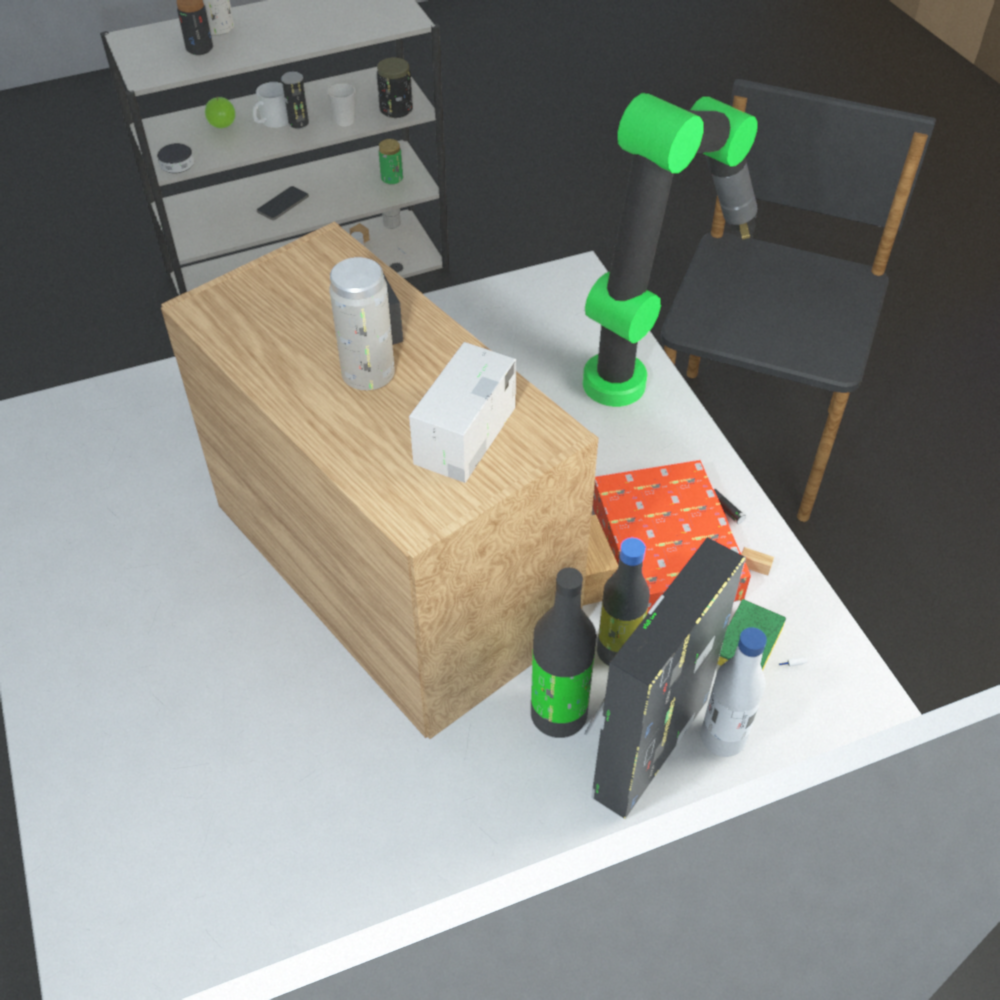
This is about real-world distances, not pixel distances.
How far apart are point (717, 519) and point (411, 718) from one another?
20.57 inches

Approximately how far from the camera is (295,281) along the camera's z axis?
1495 millimetres

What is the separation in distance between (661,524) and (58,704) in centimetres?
85.9

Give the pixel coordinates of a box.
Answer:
(664,675)

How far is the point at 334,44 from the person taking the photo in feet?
9.133

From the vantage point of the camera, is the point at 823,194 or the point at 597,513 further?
the point at 823,194

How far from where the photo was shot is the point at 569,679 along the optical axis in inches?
55.13

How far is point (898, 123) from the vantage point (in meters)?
2.402

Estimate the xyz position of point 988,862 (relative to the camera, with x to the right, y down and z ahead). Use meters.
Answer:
(0.523, 0.388, 1.245)

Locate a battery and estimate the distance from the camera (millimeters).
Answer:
(730,508), 1737 millimeters

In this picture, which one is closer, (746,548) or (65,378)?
(746,548)

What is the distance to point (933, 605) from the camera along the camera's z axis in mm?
2636

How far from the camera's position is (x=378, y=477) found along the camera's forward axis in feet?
4.203

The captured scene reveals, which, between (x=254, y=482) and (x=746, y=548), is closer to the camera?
(x=254, y=482)

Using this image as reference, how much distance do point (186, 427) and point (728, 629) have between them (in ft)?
2.988

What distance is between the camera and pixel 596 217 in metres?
3.559

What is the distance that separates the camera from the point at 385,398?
1.360m

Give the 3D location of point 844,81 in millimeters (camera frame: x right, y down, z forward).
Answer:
(1202, -1460, 4058)

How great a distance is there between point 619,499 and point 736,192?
1.926 ft
